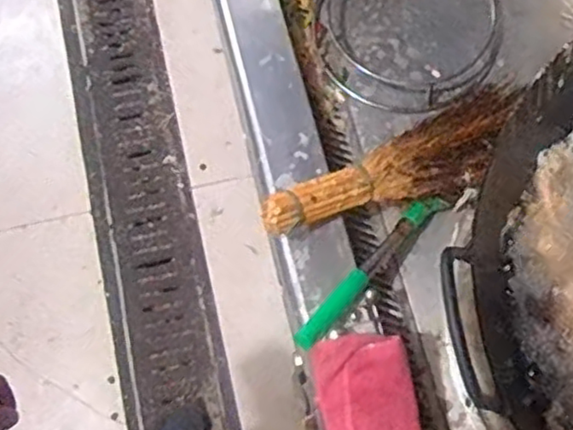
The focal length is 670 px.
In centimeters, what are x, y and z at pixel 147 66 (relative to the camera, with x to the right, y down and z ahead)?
(-38.3, -40.9, 182.7)

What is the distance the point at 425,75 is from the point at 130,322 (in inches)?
39.10

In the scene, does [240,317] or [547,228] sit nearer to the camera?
[547,228]

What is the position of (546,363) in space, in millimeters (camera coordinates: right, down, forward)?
(239, 137, 615)

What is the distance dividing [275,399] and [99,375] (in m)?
0.417

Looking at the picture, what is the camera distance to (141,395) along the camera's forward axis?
1.532 meters

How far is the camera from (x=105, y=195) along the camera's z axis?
1681 millimetres

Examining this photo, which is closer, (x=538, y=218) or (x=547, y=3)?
(x=538, y=218)

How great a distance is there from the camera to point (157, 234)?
1662mm

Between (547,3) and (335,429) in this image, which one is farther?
(547,3)

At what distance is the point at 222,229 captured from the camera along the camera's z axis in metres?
1.659

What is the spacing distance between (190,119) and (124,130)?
177 mm

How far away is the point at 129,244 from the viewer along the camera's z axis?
165.2cm

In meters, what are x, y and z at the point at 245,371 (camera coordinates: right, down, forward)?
(-0.097, 0.375, 1.595)

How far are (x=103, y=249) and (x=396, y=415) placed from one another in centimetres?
113.5

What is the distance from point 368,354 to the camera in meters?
0.675

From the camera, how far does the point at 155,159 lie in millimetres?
1721

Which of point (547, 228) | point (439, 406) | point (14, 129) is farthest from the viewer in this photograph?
point (14, 129)

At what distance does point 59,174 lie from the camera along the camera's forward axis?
170.1cm

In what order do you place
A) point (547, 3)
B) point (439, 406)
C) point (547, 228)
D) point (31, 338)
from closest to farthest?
point (547, 228)
point (439, 406)
point (547, 3)
point (31, 338)

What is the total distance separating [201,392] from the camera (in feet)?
5.017

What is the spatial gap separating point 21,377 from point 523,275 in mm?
1288

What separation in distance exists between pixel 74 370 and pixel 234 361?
1.237 ft
